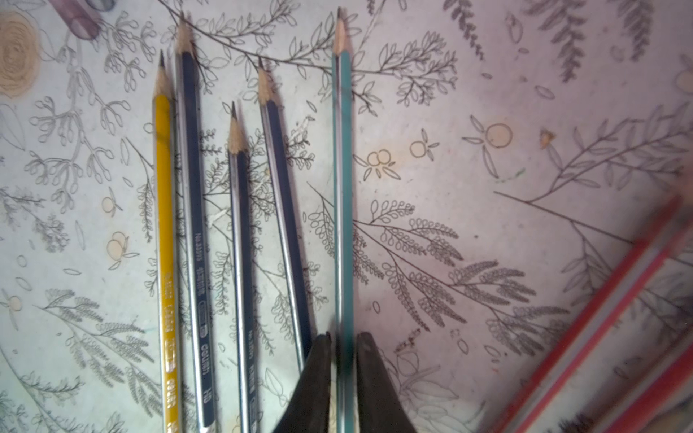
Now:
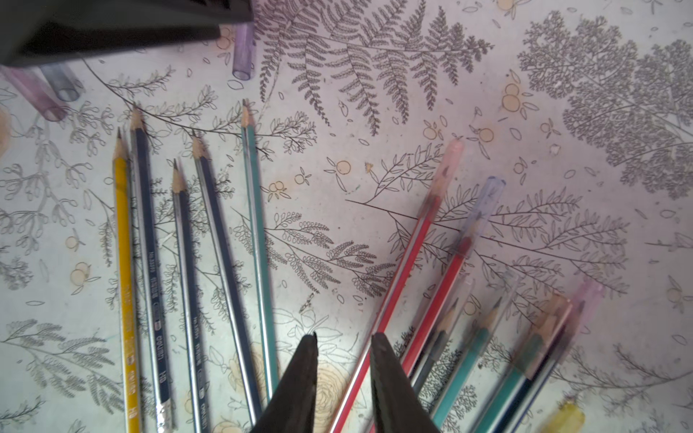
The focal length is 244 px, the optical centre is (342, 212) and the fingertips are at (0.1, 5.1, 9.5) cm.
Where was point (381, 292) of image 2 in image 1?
[535, 350]
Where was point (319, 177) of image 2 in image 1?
[453, 149]
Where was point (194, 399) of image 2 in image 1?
[243, 427]
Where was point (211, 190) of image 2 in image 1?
[281, 154]
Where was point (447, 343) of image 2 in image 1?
out of view
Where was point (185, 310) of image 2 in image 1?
[238, 317]
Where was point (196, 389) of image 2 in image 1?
[246, 418]
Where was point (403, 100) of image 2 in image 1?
[643, 13]
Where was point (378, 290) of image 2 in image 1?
[531, 346]
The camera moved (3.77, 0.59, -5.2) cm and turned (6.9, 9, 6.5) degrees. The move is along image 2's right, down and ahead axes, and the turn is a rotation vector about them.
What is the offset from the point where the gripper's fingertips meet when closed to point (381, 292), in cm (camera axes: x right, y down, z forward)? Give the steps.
Same point in image 1: (535, 350)
Lens distortion: small
Corrected for the turn = (535, 350) rotated by (-6.9, -9, -6.5) degrees = (504, 353)
Shift in x = 504 - 381 = 123 px
Pixels from centre = 504 - 342 = 162 px
Depth = (focal length * move right - pixels from centre * move ahead) / shift = (244 * 3.77 - 162 * (-5.2)) / 123 = (919.88 - (-842.4)) / 123 = 1762.28 / 123 = 14.3 cm
Right of the camera: about 2.3 cm
Down from the camera: about 4.4 cm
From the fingertips = (right, down, depth) - fingertips = (2.3, 4.4, 14.3) - (0.1, 5.1, 9.5) = (2.2, -0.7, 4.8) cm
Between the fingers? no
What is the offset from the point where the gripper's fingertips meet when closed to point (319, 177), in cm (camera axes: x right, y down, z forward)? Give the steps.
Same point in image 1: (453, 149)
Lens distortion: small
Corrected for the turn = (453, 149) rotated by (-6.9, -9, -6.5) degrees = (402, 173)
Shift in x = 402 - 319 = 83 px
Pixels from centre = 402 - 342 = 60 px
Depth = (focal length * move right - pixels from centre * move ahead) / shift = (244 * 3.77 - 60 * (-5.2)) / 83 = (919.88 - (-312)) / 83 = 1231.88 / 83 = 14.8 cm
Right of the camera = (x - centre x) * depth / focal length = (319 - 342) * 14.8 / 244 = -1.4 cm
Down from the camera = (y - centre y) * depth / focal length = (177 - 212) * 14.8 / 244 = -2.1 cm
From the fingertips = (right, down, depth) - fingertips = (-1.4, -2.1, 14.8) - (0.1, 5.1, 9.5) = (-1.5, -7.2, 5.3) cm
Between the fingers? no
